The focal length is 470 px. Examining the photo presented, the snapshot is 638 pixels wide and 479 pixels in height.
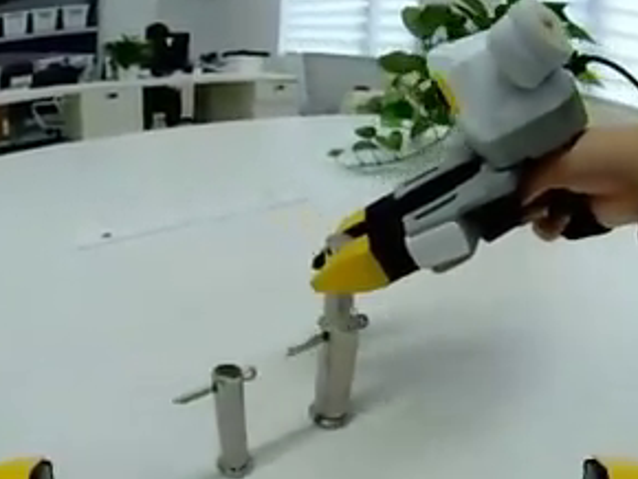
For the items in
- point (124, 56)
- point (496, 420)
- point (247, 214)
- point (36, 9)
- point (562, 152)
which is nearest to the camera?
point (562, 152)

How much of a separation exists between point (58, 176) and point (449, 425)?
2.266ft

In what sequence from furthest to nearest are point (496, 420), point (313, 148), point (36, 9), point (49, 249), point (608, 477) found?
1. point (36, 9)
2. point (313, 148)
3. point (49, 249)
4. point (496, 420)
5. point (608, 477)

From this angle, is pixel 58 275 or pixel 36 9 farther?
pixel 36 9

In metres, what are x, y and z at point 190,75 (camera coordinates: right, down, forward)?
(-0.984, -1.276, 3.355)

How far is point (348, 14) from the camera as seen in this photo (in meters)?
3.75

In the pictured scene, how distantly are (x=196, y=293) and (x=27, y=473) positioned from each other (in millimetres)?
291

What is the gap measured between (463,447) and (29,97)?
3359 millimetres

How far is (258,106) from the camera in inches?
133.67

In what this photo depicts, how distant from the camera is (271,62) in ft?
13.60

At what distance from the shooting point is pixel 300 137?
3.364ft

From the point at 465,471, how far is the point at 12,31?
221.11 inches

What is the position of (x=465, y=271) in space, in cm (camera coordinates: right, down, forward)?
(14.4, 3.1, 44.4)

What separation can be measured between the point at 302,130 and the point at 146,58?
2.76m

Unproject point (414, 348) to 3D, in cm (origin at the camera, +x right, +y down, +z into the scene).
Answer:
(6.8, 7.7, 32.0)

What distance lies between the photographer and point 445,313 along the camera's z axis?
0.37m

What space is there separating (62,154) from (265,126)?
19.85 inches

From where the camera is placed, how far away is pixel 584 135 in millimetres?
211

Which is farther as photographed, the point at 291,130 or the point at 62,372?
the point at 291,130

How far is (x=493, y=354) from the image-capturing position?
0.32 meters

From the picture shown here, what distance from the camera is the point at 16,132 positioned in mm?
3845

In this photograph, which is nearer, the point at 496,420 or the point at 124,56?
the point at 496,420

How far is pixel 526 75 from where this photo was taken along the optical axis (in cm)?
19.4
